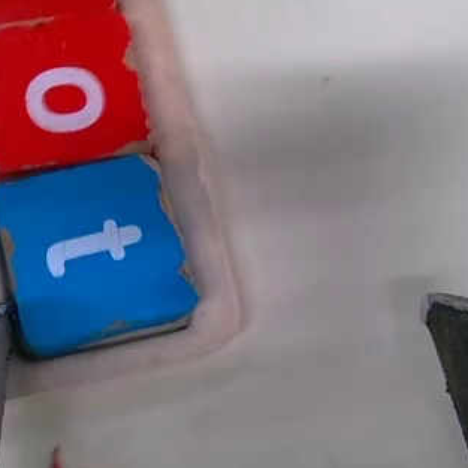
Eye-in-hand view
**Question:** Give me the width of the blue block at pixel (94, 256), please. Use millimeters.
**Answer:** Probably around 30mm.

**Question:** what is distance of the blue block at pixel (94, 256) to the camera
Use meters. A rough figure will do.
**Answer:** Estimated at 0.10m.

